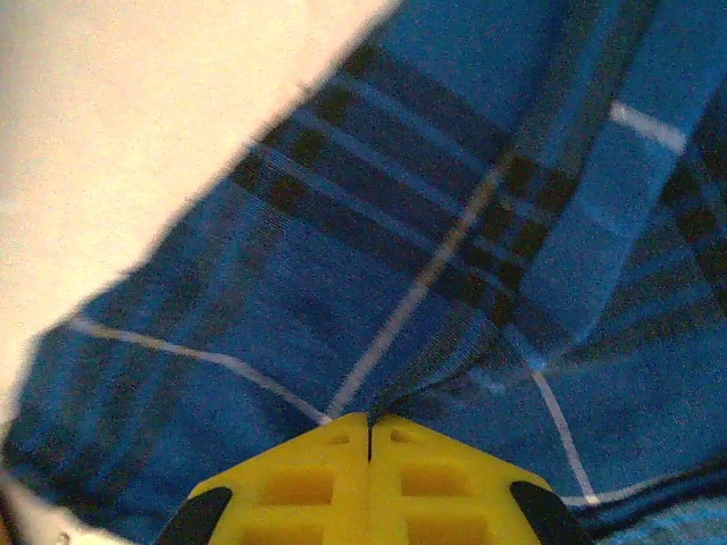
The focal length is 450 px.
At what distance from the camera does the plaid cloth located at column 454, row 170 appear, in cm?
Around 12.2 centimeters.
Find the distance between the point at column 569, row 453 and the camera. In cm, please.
Around 12.2 centimeters.
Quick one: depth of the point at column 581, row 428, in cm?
Around 12.0 centimeters.
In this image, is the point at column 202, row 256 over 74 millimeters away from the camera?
Yes.
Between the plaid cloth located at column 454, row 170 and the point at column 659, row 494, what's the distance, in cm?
Around 9.9 centimeters.
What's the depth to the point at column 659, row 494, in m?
Around 0.113 meters.
